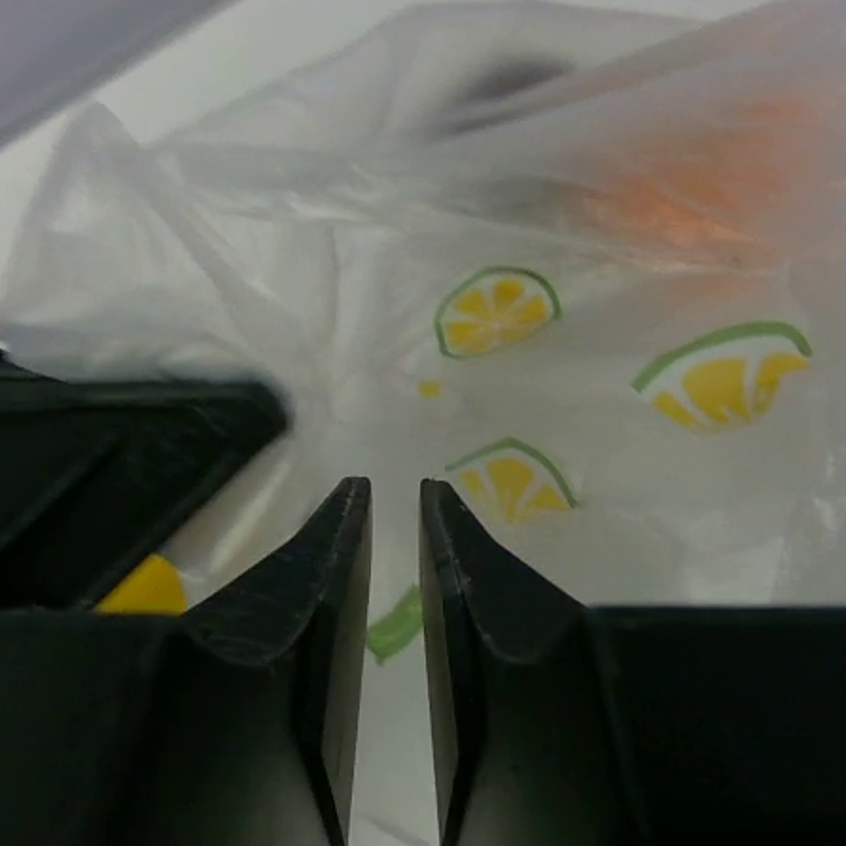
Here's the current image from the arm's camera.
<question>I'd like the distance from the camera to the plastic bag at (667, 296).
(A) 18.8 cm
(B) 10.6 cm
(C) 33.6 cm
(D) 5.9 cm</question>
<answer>(C) 33.6 cm</answer>
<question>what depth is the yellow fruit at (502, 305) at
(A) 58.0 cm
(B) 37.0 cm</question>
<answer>(B) 37.0 cm</answer>
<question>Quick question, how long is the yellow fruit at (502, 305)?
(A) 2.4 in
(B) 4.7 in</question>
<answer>(A) 2.4 in</answer>
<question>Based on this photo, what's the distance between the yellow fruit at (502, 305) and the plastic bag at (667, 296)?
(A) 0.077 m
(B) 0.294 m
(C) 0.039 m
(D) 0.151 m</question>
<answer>(A) 0.077 m</answer>
